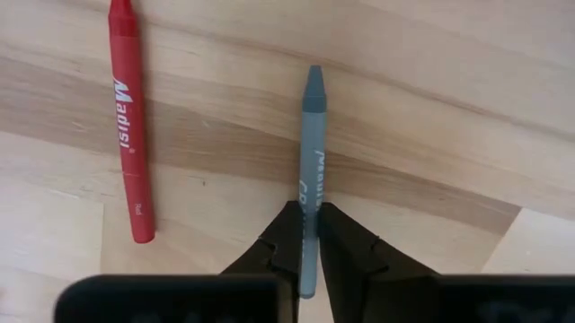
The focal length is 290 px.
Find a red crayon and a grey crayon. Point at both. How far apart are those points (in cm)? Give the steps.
Red crayon: at (128, 117), depth: about 9.4 cm
Grey crayon: at (310, 152), depth: about 9.3 cm
Offset in the image plane: about 6.0 cm
Depth offset = 9.4 - 9.3 = 0.1 cm
Distance = sqrt(offset in the image plane^2 + depth offset^2) = sqrt(6.0^2 + 0.1^2) = 6.0 cm
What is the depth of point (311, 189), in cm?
9.7
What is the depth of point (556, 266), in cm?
11.1
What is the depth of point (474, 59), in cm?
8.7
